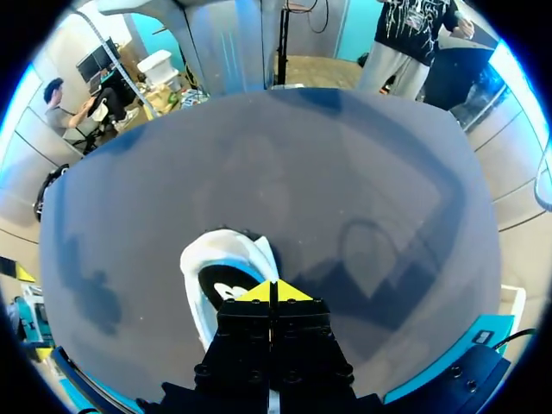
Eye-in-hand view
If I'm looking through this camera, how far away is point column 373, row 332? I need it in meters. 0.196m
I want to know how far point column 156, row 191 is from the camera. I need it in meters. 0.257m
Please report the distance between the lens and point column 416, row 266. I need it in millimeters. 223mm
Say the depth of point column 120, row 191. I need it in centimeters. 25.8cm
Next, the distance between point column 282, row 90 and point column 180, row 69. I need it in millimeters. 1851mm
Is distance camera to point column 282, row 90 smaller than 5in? no
